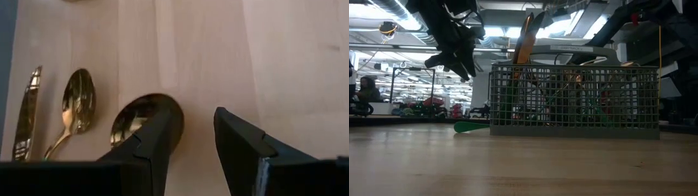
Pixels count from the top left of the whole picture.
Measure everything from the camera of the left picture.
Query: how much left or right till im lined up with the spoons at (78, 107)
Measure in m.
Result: 0.075 to the left
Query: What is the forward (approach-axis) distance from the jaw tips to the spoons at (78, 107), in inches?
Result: 1.4
